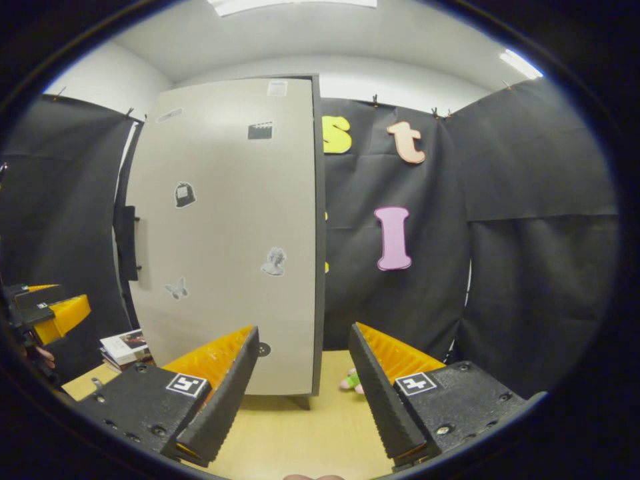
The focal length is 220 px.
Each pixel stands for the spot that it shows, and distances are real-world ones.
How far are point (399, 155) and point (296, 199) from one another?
0.65 meters

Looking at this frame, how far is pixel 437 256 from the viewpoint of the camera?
0.72m

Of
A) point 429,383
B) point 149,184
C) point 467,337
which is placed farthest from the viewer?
point 467,337

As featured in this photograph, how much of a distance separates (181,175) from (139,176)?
0.09 metres

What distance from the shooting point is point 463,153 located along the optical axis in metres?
0.69

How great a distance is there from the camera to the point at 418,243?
0.72m

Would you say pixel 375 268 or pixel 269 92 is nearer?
pixel 269 92

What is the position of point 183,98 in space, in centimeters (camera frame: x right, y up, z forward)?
(-24.6, 30.8, 25.0)

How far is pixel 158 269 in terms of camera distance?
258 mm

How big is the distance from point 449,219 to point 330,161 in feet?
1.72

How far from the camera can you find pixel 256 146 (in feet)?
0.90

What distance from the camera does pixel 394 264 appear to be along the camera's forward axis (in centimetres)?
72.1

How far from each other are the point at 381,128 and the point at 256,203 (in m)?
0.75

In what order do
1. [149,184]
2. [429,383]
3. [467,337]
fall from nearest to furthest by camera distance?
[429,383] → [149,184] → [467,337]

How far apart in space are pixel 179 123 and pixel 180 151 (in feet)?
0.24

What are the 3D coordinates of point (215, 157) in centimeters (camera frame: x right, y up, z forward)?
(-15.1, 13.9, 26.6)

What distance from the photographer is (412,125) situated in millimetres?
746

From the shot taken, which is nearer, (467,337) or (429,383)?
(429,383)

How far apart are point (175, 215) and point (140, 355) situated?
0.54 metres

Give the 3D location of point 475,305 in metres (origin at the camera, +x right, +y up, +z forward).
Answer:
(0.629, -0.283, 0.647)

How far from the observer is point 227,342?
0.11 m

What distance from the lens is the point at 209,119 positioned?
26.2 centimetres

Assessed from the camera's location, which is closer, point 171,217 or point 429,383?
point 429,383
